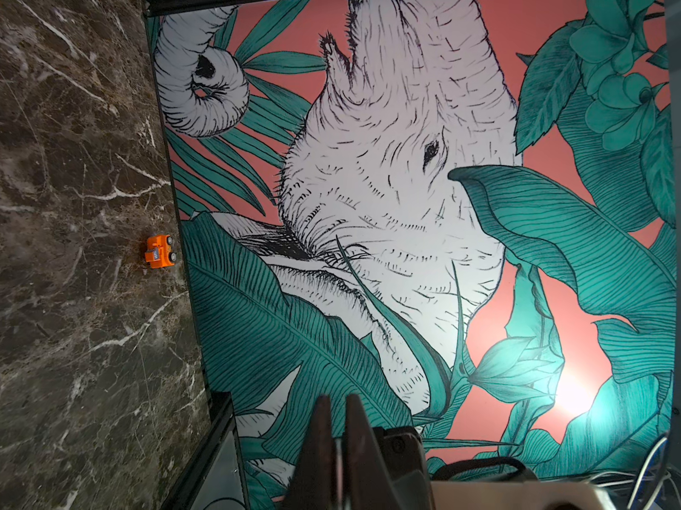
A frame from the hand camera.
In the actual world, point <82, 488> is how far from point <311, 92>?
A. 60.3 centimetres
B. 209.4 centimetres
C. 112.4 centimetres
A
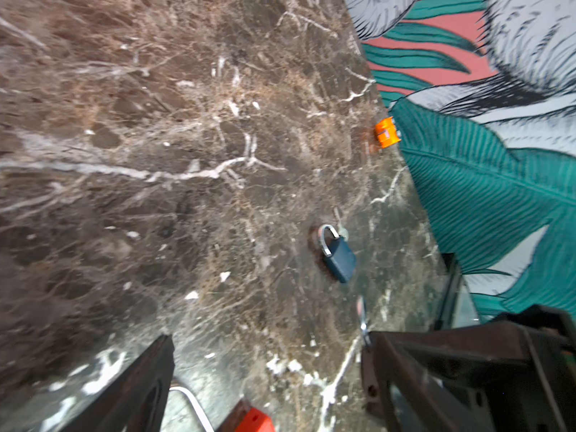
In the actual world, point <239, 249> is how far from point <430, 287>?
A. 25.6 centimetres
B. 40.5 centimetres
B
